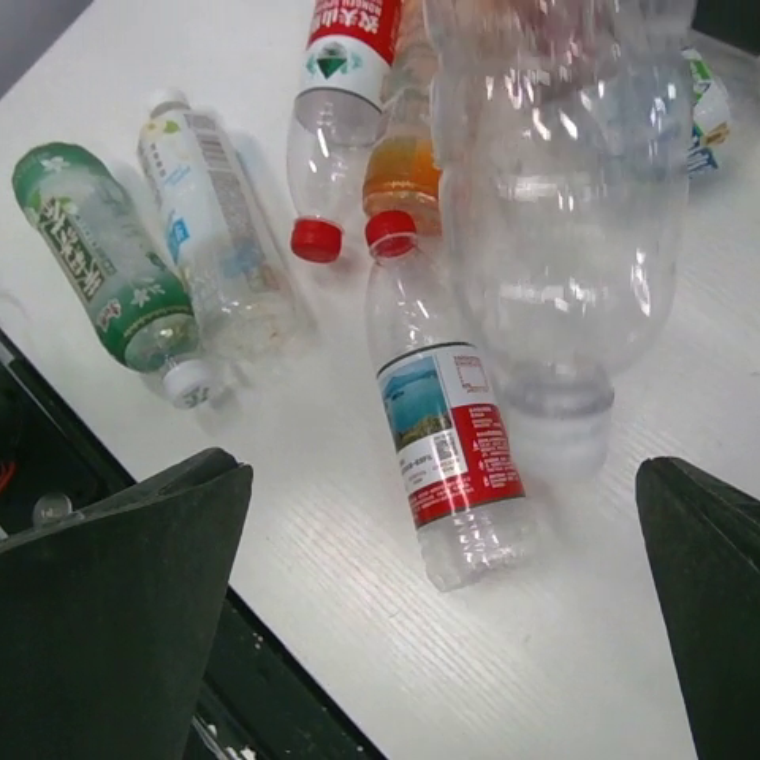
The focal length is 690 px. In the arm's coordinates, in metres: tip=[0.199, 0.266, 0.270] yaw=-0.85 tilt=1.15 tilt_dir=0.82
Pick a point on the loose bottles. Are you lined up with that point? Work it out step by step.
Loose bottles: at (450, 452)
Spot straight below the gripper: (537, 524)
Gap right in the picture ≈ -0.041 m
Gap up in the picture ≈ 0.036 m
Picture right, in the arm's axes = (cos(yaw), sin(yaw)) = (cos(-0.85), sin(-0.85)) = (0.660, -0.751)
Picture up, in the arm's axes = (-sin(yaw), cos(yaw)) = (0.751, 0.660)
Move = gap right × picture right + gap up × picture up = -0.041 × (0.660, -0.751) + 0.036 × (0.751, 0.660) = (0.000, 0.055) m
Target = tip + move = (0.199, 0.266) + (0.000, 0.055) = (0.199, 0.321) m
Length of the move = √(0.000² + 0.055²) = 0.055 m
Lined up (within 0.02 m)? 0.055 ≥ 0.02, so no
